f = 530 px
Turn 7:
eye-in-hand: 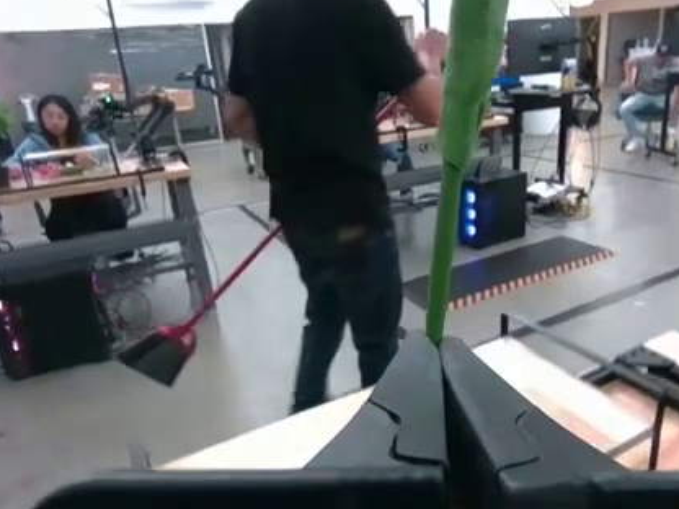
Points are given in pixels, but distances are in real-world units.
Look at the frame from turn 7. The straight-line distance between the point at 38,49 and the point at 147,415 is 12 feet.
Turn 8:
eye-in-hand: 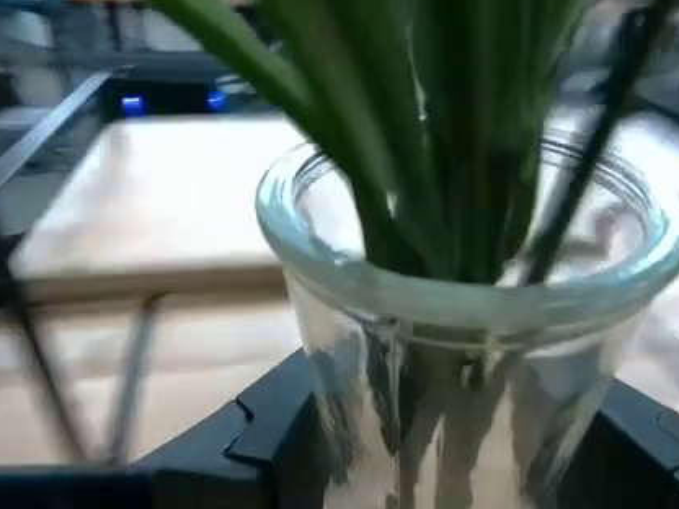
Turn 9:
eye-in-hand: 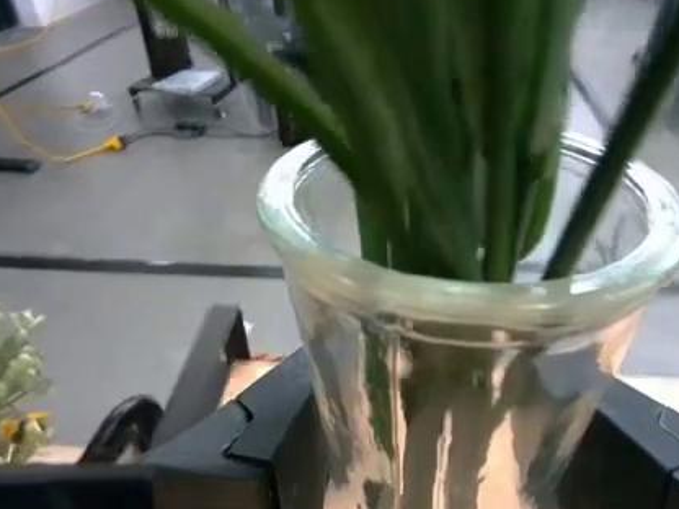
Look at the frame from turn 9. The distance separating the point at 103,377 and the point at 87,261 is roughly 2 feet.
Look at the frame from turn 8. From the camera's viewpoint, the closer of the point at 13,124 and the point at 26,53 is the point at 13,124.
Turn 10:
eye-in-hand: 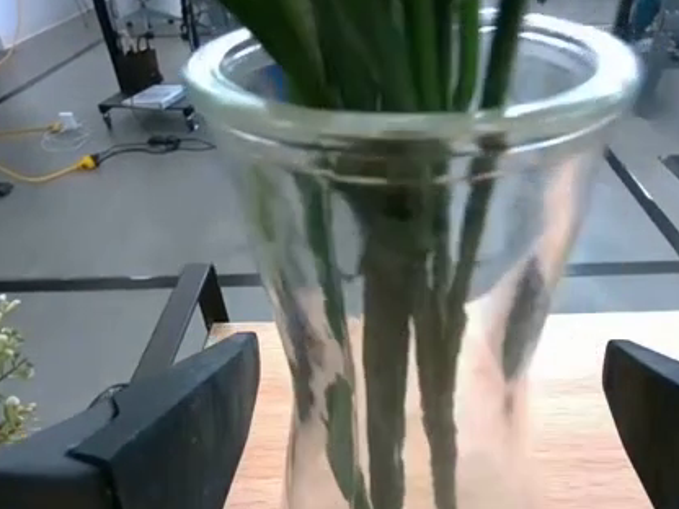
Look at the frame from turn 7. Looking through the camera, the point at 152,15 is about 15 feet away.
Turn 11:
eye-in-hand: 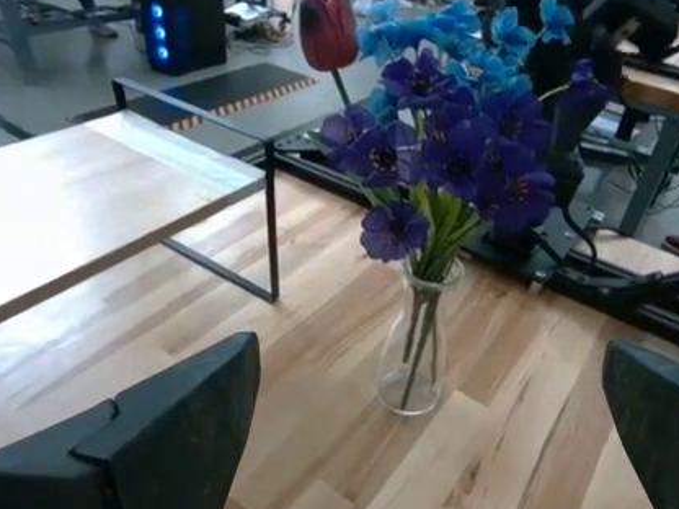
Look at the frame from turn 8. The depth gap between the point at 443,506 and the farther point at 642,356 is 1 foot.
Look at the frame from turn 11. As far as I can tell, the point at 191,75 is 11 feet from the camera.
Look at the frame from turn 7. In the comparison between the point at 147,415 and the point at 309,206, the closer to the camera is the point at 309,206.
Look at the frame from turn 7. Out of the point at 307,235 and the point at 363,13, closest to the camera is the point at 363,13.
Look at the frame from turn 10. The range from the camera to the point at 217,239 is 7 feet.
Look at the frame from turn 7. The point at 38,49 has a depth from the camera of 15 feet.
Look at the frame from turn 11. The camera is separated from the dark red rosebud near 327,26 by 1 foot.
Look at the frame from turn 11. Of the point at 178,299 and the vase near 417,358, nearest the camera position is the vase near 417,358.
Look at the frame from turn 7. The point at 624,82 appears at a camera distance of 16 feet.
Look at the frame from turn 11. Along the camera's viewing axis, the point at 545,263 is 2 feet out.
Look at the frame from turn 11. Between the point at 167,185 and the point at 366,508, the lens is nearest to the point at 366,508.
